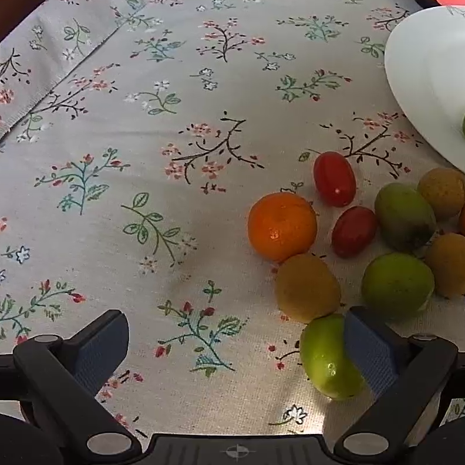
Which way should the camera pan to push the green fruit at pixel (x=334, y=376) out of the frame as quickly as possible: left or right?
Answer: Left
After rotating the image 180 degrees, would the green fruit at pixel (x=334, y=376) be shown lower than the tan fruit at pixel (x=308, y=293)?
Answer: No
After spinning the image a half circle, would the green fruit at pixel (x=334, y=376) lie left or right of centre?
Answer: Left
